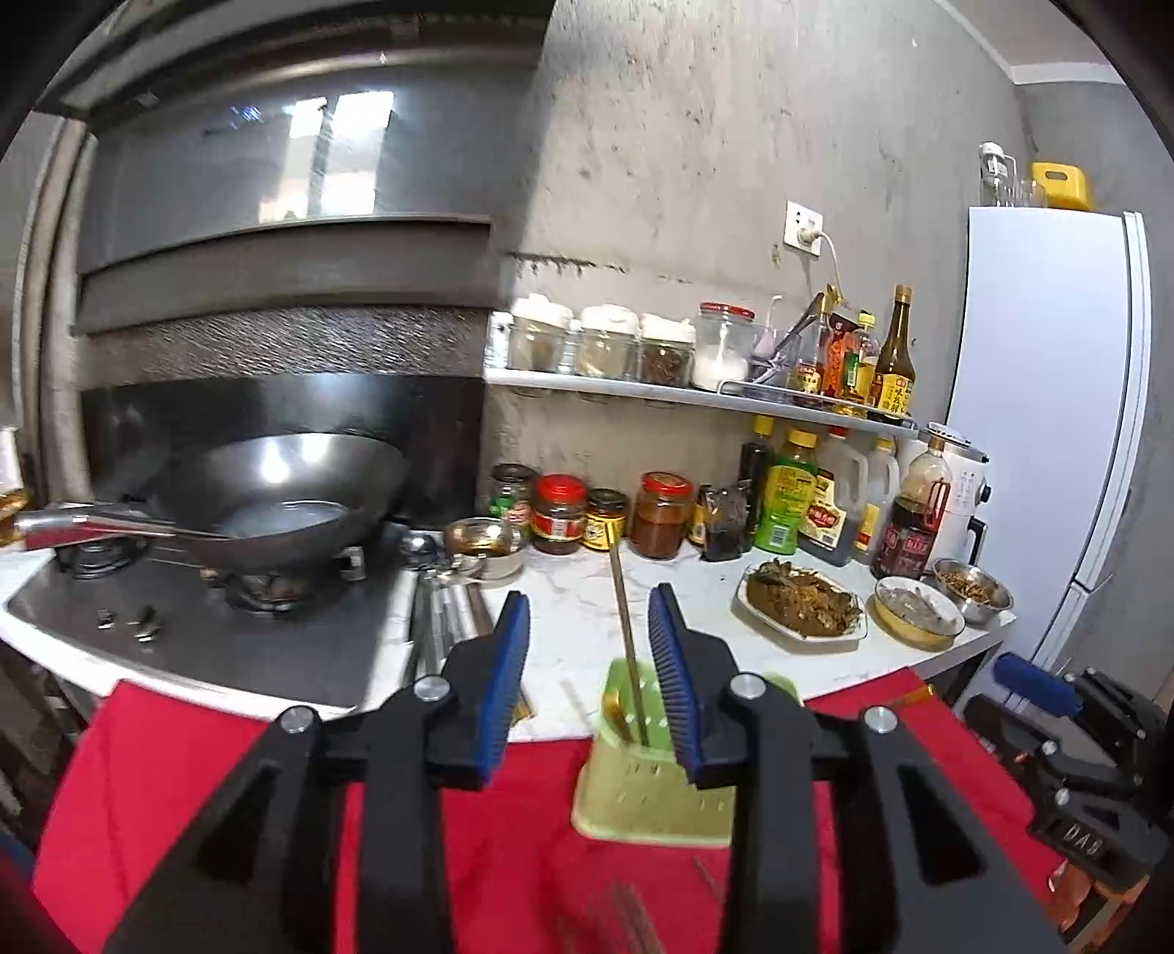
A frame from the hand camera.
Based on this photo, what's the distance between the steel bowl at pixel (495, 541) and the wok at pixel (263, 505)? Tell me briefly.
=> Somewhere around 362 millimetres.
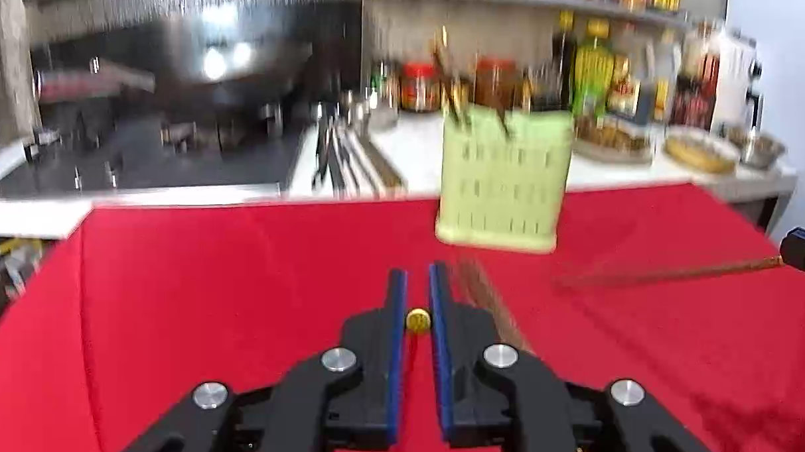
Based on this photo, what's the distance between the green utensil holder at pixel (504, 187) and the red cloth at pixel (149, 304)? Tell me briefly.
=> Somewhere around 380 millimetres.
